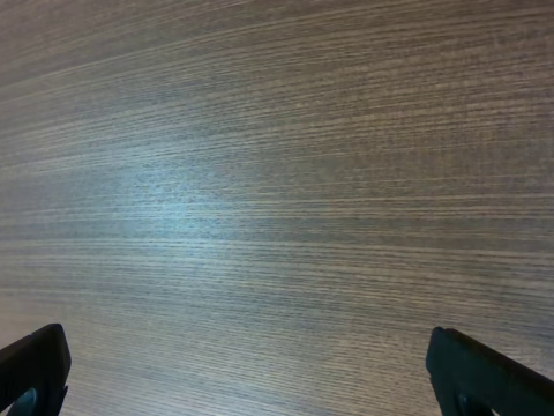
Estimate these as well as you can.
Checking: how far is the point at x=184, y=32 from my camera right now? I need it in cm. 24.3 cm
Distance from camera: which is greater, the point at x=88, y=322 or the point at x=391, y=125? the point at x=88, y=322
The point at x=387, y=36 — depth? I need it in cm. 19.8 cm
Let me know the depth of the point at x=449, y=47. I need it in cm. 18.8 cm
